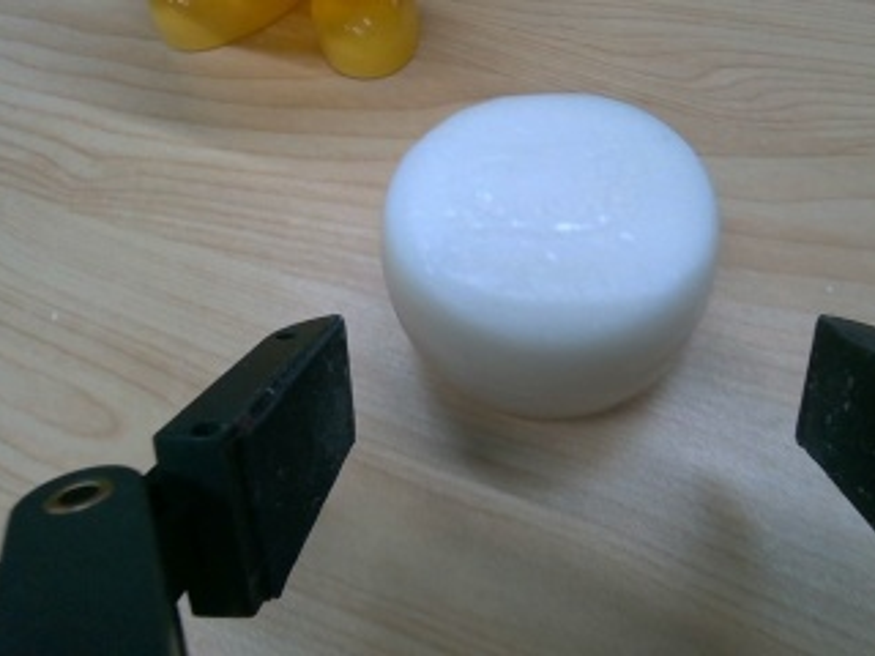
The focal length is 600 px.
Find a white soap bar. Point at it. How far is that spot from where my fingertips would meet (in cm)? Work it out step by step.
Where the fingertips would meet: at (573, 362), depth ≈ 11.2 cm
White soap bar: at (553, 225), depth ≈ 10.4 cm
Forward = object depth - fingertip depth = 10.4 - 11.2 = -0.8 cm
Right of the fingertips ≈ -0.4 cm
Down from the fingertips ≈ -2.4 cm
Straight-line distance = √(forward² + right² + down²) = √((-0.8)² + (-0.4)² + (-2.4)²) = 2.6 cm
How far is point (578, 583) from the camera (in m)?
0.110
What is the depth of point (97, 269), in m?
0.149
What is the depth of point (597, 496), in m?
0.118
